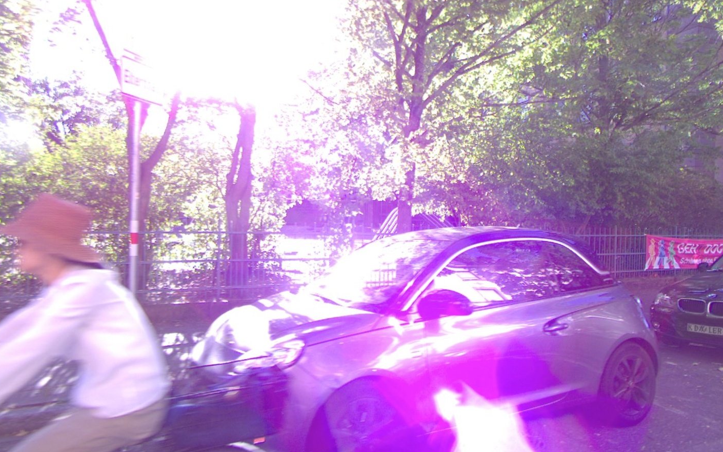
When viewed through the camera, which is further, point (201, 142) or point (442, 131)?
point (201, 142)

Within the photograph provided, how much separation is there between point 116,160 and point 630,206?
416 inches

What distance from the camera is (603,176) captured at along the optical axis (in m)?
11.4

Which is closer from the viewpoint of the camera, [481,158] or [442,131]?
[442,131]

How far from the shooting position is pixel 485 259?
3.89 m

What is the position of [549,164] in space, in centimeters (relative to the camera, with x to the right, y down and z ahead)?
(405, -127, 1099)

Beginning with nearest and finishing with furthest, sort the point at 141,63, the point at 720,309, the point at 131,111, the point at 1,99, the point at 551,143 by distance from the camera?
the point at 141,63 → the point at 720,309 → the point at 131,111 → the point at 551,143 → the point at 1,99

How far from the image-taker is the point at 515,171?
31.6 feet

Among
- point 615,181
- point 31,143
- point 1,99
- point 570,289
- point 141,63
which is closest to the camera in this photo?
point 570,289

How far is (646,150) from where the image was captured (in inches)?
383

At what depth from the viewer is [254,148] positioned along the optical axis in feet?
30.7

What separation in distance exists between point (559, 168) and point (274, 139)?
5.50m

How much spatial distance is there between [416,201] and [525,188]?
2195 millimetres

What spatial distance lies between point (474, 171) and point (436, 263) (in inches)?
250

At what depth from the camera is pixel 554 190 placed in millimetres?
10211

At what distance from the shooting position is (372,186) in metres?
9.45

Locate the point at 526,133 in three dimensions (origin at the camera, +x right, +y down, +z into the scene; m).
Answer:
(3.47, -1.88, 10.73)

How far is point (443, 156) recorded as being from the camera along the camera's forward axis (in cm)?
1107

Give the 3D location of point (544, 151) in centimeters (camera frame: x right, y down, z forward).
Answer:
(354, -140, 990)

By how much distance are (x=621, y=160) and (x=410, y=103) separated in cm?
425

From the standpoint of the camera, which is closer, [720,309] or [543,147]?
[720,309]

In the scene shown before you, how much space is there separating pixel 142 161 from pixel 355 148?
336cm

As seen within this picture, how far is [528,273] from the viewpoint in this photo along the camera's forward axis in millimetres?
4783
